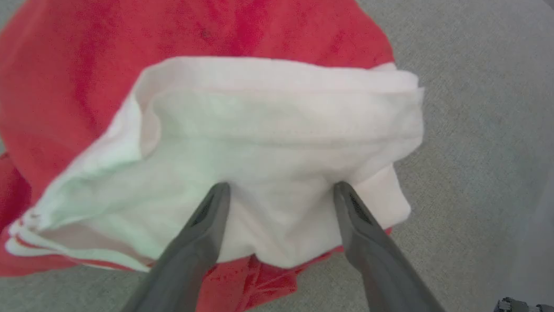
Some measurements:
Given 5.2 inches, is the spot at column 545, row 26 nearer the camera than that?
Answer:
No.
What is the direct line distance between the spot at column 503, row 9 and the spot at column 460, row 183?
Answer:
10.0 inches.
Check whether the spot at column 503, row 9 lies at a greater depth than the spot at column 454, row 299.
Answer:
Yes.
